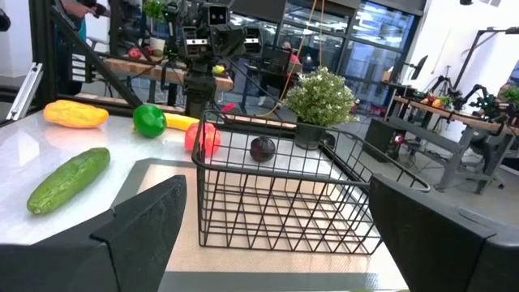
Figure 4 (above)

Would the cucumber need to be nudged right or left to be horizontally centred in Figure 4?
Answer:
right
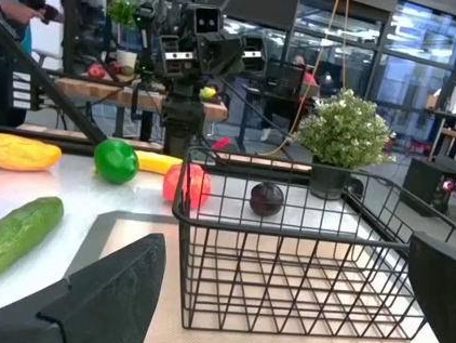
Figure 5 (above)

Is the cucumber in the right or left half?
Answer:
left
